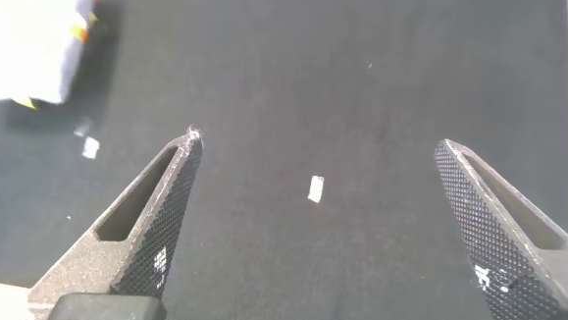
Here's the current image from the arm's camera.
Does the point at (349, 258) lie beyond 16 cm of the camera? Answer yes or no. Yes.
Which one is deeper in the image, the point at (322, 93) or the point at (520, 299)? point at (322, 93)
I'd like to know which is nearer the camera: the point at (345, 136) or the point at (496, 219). point at (496, 219)
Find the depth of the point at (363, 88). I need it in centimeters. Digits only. 40.9
